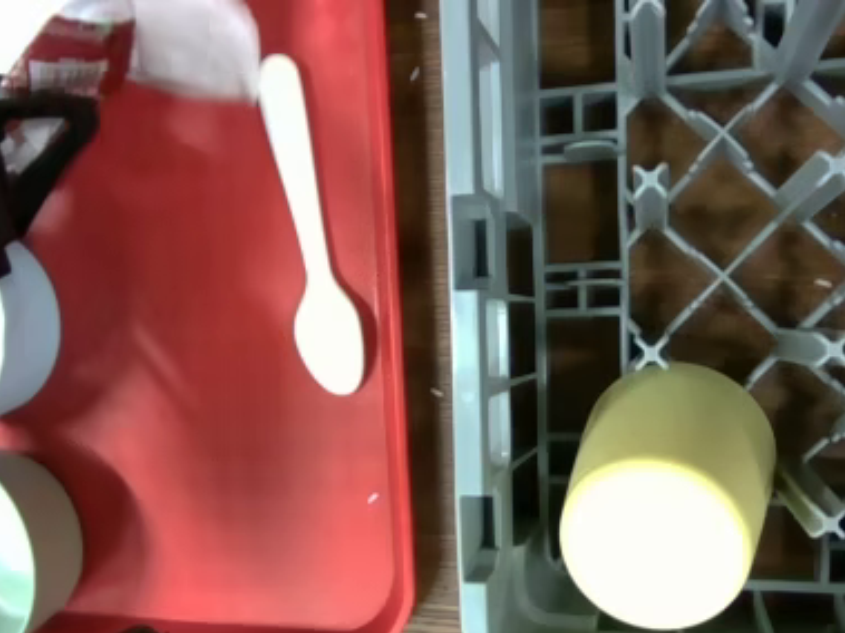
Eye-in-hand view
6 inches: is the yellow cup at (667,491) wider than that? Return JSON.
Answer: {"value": false}
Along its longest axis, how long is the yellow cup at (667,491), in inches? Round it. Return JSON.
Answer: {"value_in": 3}
